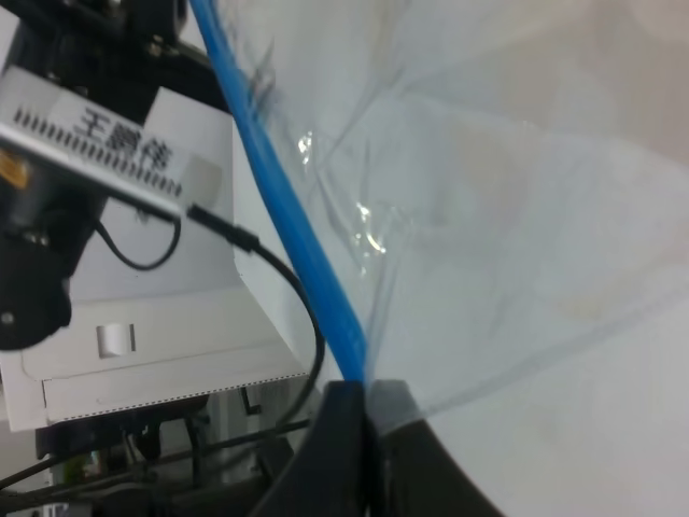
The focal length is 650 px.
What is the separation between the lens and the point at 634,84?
0.791 feet

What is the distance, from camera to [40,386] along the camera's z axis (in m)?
1.28

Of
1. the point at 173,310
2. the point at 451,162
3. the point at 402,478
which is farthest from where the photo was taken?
the point at 173,310

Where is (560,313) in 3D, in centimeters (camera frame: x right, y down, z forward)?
(9.4, 2.4, 29.0)

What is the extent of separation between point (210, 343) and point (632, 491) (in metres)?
1.15

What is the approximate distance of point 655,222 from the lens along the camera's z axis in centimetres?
24.0

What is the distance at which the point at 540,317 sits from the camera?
30.2 centimetres

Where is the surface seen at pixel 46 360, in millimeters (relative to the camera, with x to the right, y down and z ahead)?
(-561, 188, 1238)

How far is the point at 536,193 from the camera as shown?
0.960ft

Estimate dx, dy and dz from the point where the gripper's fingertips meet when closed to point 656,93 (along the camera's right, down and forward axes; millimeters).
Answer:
(107, -89, 113)

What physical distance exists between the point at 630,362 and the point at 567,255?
50mm

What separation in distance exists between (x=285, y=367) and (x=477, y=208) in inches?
46.92

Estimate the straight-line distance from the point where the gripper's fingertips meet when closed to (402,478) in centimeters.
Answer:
3.7

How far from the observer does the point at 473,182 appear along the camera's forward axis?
0.33 meters

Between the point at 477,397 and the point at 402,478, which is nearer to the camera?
the point at 402,478

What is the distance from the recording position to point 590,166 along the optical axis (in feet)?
0.86

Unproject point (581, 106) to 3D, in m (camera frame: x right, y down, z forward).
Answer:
(0.094, -0.061, 0.264)

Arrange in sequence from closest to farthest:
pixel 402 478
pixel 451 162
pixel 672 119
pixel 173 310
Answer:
pixel 402 478, pixel 672 119, pixel 451 162, pixel 173 310

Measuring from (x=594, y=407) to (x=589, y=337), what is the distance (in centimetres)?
3.0

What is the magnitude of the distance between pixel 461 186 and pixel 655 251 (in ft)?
0.39

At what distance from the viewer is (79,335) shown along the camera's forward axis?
1.23m

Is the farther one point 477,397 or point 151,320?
point 151,320

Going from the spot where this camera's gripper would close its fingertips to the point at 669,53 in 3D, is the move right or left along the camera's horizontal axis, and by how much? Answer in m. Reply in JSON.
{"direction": "right", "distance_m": 0.108}

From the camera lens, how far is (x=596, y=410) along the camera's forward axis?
0.28 metres

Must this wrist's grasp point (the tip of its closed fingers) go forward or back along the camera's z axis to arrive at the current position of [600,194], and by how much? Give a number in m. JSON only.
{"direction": "forward", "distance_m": 0.140}

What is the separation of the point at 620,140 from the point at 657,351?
0.08 meters

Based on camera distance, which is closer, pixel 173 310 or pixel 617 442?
pixel 617 442
